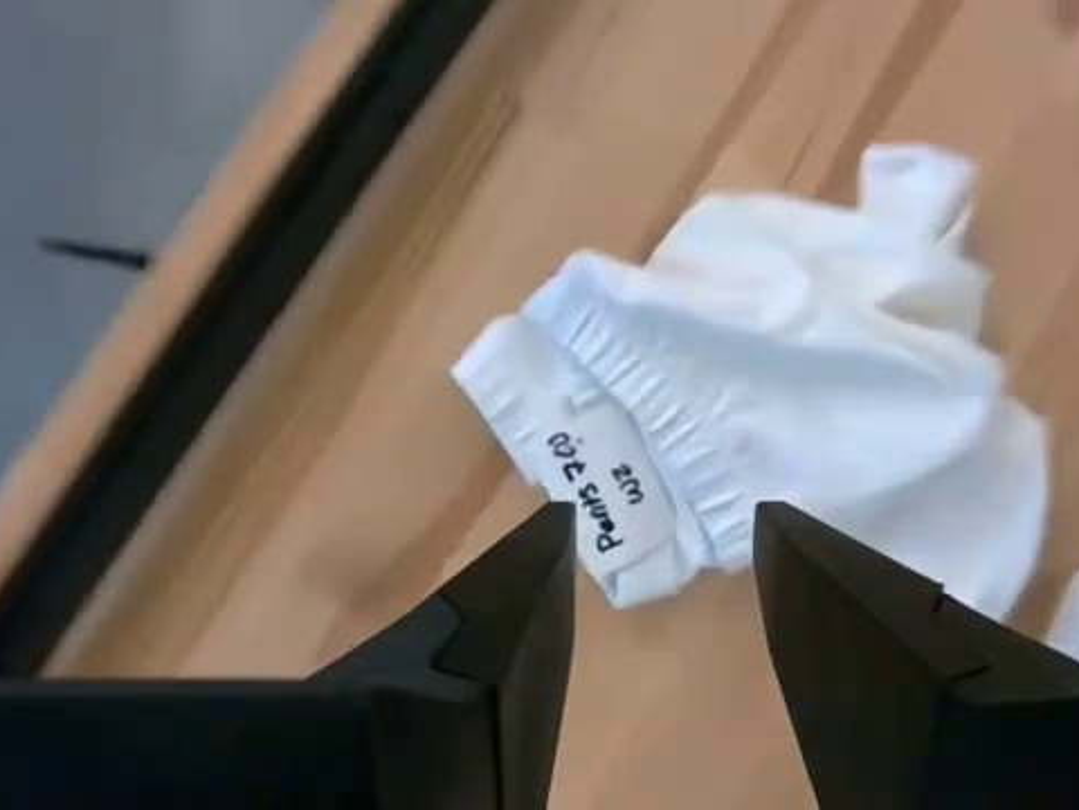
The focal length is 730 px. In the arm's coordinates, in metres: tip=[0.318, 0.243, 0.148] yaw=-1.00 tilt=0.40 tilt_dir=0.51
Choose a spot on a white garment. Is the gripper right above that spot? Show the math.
White garment: at (799, 417)
Where the gripper would land: (633, 489)
Error right in the image ~ 0.051 m
Error up in the image ~ 0.023 m
Image right, in the arm's axes = (cos(yaw), sin(yaw)) = (cos(-1.00), sin(-1.00)) = (0.540, -0.841)
Image up, in the arm's axes = (-sin(yaw), cos(yaw)) = (0.841, 0.540)
Move = error right * image right + error up * image up = 0.051 * (0.540, -0.841) + 0.023 * (0.841, 0.540) = (0.047, -0.030) m
New position = tip + move = (0.318, 0.243) + (0.047, -0.030) = (0.365, 0.213) m
Length of the move = sqrt(0.047**2 + (-0.030)**2) = 0.056 m
Lined up (within 0.02 m)? 0.056 >= 0.02, so no
